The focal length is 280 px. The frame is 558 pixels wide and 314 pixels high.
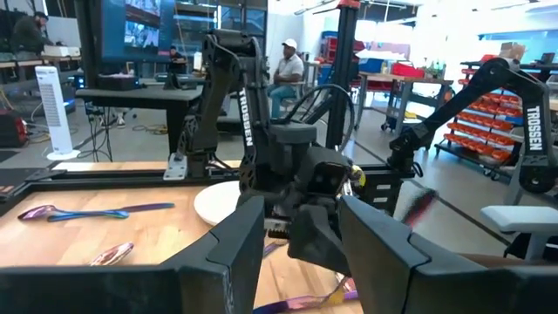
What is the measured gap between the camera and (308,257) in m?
0.28

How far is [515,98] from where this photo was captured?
293.1 centimetres

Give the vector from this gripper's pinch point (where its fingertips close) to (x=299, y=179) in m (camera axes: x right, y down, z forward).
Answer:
(0.012, 0.004, 0.229)

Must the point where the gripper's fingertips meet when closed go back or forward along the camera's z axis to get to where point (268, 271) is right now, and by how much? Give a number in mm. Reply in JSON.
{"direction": "forward", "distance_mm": 341}

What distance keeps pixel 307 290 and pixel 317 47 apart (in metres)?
5.54

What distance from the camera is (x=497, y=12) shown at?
157.53 inches

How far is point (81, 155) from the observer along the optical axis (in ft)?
9.63

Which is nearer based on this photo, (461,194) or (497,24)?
(461,194)

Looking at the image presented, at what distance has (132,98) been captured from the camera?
114.8 centimetres

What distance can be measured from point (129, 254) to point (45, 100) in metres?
3.18

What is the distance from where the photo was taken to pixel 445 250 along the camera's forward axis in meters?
0.06

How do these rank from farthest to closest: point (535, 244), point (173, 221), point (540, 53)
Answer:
point (540, 53)
point (535, 244)
point (173, 221)

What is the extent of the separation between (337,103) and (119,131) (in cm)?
380.6

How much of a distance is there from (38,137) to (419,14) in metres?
5.97

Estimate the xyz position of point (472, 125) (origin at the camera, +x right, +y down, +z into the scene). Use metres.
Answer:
(2.361, -0.427, 3.448)

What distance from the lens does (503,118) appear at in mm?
3105

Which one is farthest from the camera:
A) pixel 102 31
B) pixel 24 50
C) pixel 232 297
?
pixel 24 50

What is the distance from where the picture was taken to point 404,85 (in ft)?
11.91

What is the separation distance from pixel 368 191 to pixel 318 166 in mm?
566

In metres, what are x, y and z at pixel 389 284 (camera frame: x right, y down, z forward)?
(0.028, 0.032, 0.072)

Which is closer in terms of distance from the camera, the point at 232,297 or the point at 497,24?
the point at 232,297

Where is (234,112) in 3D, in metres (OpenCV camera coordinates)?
(-0.206, -0.208, 1.231)

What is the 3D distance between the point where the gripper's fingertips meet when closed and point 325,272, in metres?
0.39

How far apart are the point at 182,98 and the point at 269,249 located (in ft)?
2.82

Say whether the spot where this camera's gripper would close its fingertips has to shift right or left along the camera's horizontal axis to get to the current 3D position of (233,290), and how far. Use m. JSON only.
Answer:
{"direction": "left", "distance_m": 0.020}

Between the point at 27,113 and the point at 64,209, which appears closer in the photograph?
the point at 64,209

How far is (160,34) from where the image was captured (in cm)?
153.4
